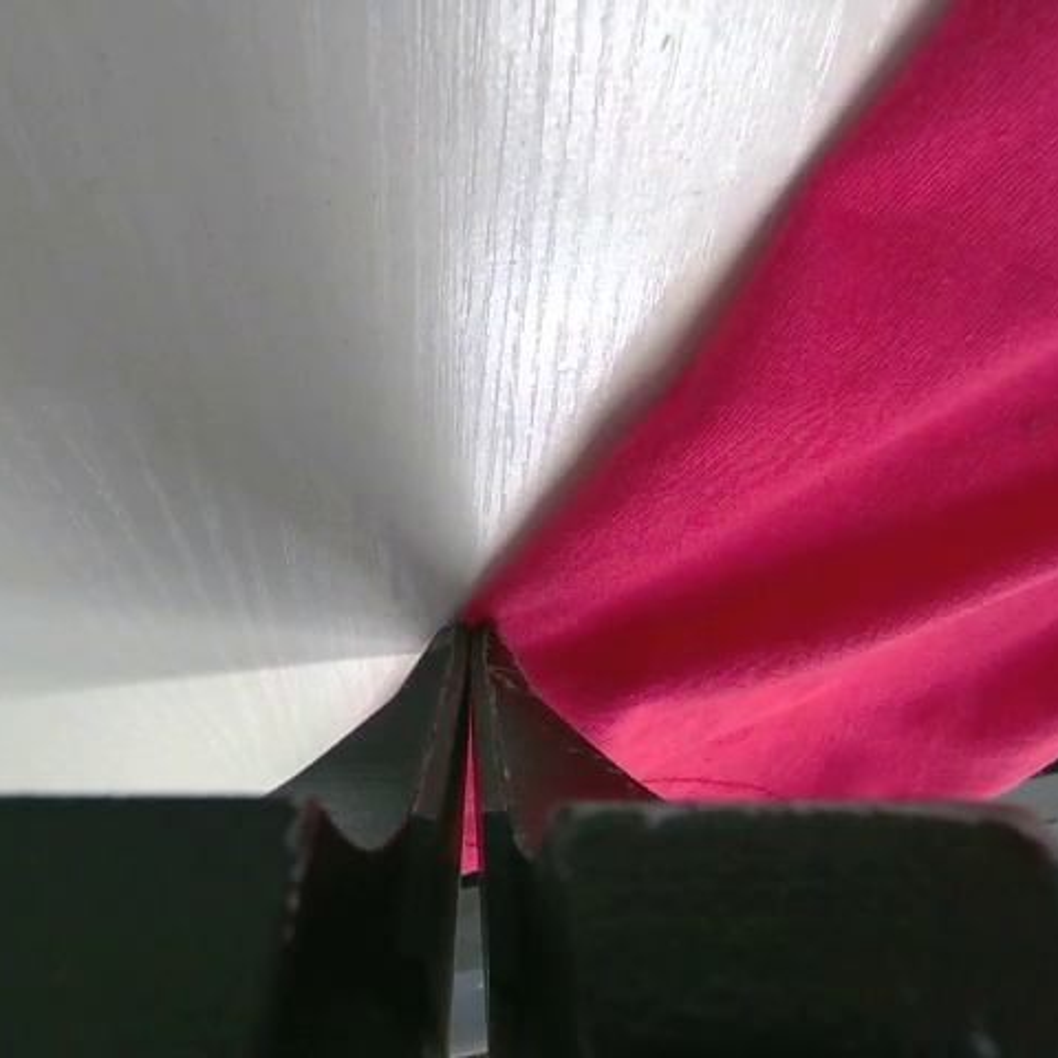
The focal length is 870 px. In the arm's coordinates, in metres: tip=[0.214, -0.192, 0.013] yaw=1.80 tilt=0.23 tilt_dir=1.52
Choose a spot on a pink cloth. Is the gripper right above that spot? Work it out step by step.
Pink cloth: pixel (871, 567)
Where the gripper would land: (467, 642)
Gap right in the picture: about 0.058 m
Gap up in the picture: about 0.025 m
Picture right, in the arm's axes = (cos(yaw), sin(yaw)) = (cos(1.80), sin(1.80)) = (-0.227, 0.974)
Picture up, in the arm's axes = (-sin(yaw), cos(yaw)) = (-0.974, -0.227)
Move = gap right * picture right + gap up * picture up = 0.058 * (-0.227, 0.974) + 0.025 * (-0.974, -0.227) = (-0.038, 0.051) m
Target = tip + move = (0.214, -0.192) + (-0.038, 0.051) = (0.176, -0.141) m
Length of the move = sqrt((-0.038)^2 + 0.051^2) = 0.064 m
Lined up (within 0.02 m)? 0.064 >= 0.02, so no
